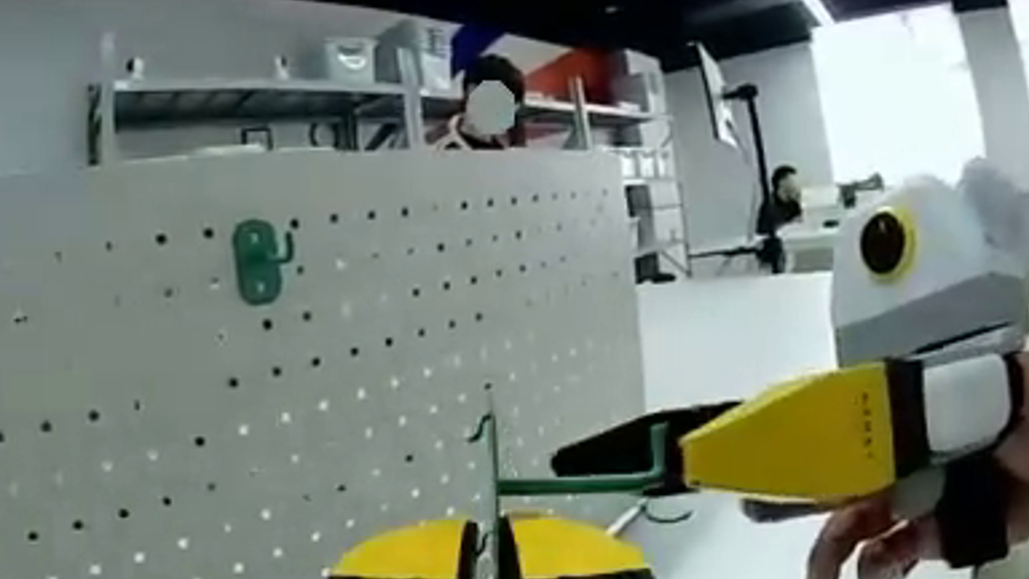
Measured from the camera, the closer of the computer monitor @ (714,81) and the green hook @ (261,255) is the green hook.
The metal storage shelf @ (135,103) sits 2000 mm from the camera.
